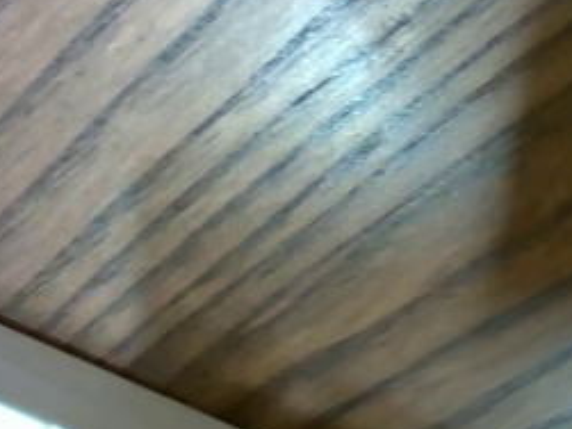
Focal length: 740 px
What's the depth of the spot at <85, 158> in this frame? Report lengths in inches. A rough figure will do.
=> 5
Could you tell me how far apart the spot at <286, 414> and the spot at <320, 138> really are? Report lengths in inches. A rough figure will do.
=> 2
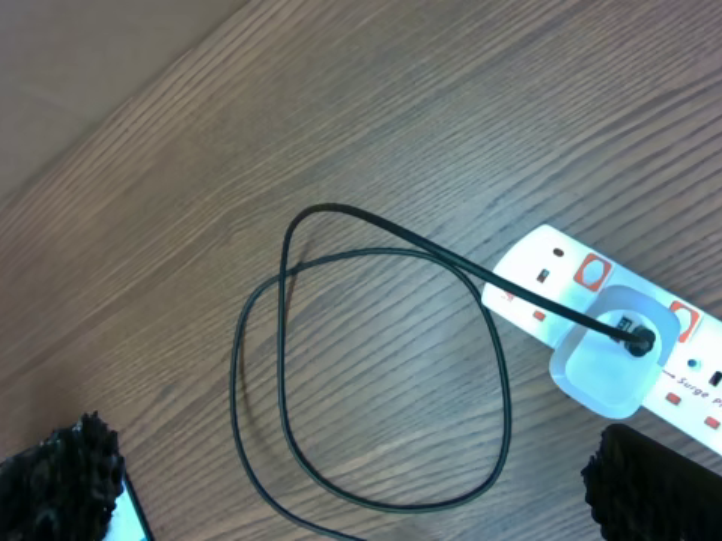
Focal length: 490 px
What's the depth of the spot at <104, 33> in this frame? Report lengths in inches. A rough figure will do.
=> 15
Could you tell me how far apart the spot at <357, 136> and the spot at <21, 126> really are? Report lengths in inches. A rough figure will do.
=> 12
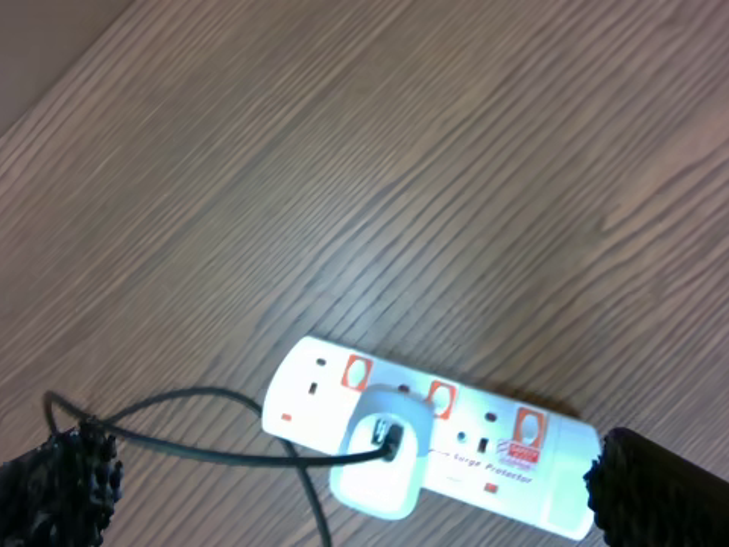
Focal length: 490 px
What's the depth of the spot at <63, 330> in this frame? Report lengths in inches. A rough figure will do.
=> 14
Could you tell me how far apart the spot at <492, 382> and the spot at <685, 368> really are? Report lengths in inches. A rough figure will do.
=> 5
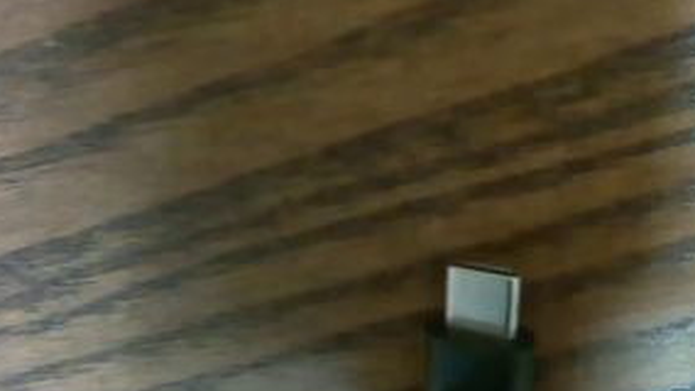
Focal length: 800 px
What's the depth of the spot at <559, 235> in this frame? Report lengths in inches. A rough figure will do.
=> 3
